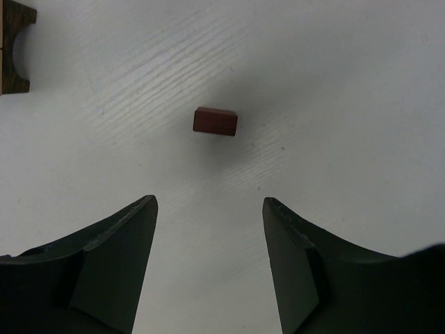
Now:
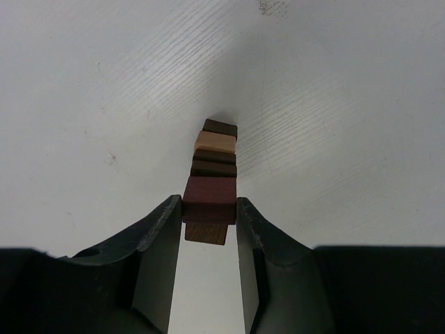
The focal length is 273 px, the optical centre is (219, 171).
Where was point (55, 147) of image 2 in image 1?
out of view
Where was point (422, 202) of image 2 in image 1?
[287, 136]
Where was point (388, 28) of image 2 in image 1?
out of view
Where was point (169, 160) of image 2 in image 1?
out of view
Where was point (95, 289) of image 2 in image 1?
on the gripper
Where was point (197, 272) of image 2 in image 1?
[16, 239]
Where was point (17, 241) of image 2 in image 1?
out of view
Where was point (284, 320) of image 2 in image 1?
on the gripper
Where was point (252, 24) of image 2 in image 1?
out of view
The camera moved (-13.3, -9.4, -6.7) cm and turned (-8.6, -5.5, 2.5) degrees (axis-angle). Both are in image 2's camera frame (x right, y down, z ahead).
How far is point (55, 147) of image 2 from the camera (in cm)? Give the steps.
In image 1: out of view, so can't triangulate
Depth by eye ≈ 26.8 cm
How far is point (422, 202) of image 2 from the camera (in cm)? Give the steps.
In image 1: (287, 136)
Lens distortion: small
Corrected for the turn = (287, 136) rotated by (8.6, 5.5, -2.5) degrees = (316, 88)
Shift in y = 88 − 202 = -114 px
Pixels from centre = 88 − 171 = -83 px
Depth = (focal length × move down − pixels from centre × move ahead) / shift = (273 × (-9.4) − (-83) × (-6.7)) / (-114) = (-2566.2 − 556.1) / (-114) = -3122.3 / (-114) = 27.4 cm
